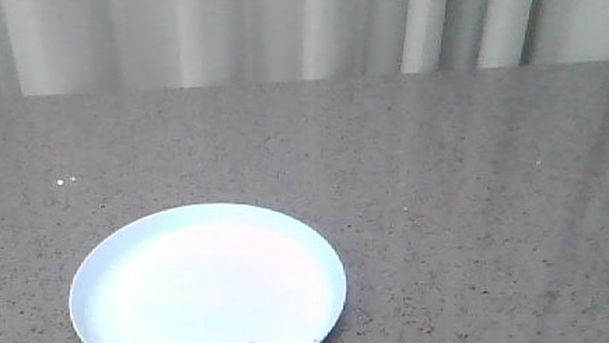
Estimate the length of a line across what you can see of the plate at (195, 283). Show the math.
Actual size ≈ 18.2 cm
Edge pixels: (73, 321), (342, 267)
Apparent size = √((342 - 73)² + (321 - 267)²) = 274 px
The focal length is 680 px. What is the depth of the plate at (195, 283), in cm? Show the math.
Distance = focal length · actual size / apparent size = 680 · 18.2 / 274 = 45.2 cm
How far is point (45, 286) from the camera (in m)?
0.496
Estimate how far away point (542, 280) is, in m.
0.471
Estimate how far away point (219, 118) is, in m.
0.686
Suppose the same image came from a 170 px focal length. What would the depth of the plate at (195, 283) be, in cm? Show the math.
Distance = focal length · actual size / apparent size = 170 · 18.2 / 274 = 11.3 cm
